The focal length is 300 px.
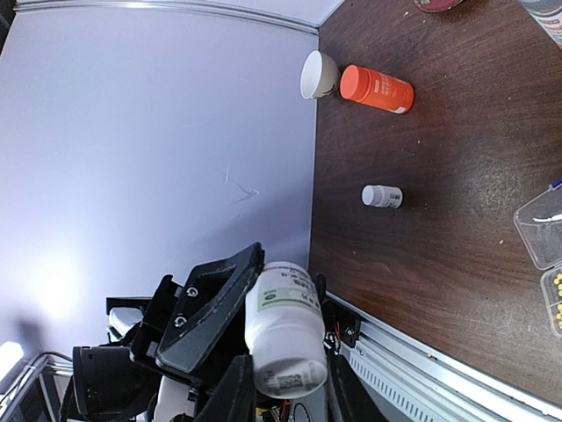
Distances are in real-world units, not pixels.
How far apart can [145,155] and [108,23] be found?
409mm

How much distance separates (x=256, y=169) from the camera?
0.76 meters

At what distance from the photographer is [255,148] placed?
758 millimetres

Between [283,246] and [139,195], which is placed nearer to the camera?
[139,195]

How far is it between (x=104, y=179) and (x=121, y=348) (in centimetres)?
56.6

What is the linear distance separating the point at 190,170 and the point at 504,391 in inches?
29.12

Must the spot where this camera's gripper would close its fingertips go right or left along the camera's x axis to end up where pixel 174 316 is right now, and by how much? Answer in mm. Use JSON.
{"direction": "left", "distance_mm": 63}

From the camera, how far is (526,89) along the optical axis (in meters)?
0.23

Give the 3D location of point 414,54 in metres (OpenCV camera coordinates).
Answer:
(0.206, -0.247, 0.403)

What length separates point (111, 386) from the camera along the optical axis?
161 mm

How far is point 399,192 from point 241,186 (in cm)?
42.5

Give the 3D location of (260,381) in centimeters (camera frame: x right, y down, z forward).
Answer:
(-0.7, 4.9, 7.4)

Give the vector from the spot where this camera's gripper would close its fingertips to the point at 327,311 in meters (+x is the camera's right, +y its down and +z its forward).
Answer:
(0.086, 0.161, 0.503)

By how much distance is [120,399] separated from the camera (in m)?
0.16

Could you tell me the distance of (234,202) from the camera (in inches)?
29.25

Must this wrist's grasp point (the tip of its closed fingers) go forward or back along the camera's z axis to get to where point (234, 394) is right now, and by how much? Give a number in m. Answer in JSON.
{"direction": "back", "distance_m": 0.025}

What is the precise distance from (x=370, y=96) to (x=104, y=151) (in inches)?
24.13

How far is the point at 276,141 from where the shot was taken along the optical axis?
2.541 ft

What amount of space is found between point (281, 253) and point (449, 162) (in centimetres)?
52.3

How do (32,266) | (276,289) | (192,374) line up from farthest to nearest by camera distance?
1. (32,266)
2. (192,374)
3. (276,289)

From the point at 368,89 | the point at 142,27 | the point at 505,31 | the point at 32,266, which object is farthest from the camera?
the point at 142,27

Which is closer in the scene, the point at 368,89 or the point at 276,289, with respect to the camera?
the point at 276,289

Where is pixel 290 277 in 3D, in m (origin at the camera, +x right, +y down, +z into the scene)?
(0.002, 0.028, 0.117)

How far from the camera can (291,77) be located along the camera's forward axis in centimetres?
78.6

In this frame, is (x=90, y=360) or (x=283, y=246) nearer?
(x=90, y=360)

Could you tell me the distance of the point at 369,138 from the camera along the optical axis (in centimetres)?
52.5

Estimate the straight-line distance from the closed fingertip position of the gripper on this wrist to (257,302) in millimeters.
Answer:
27
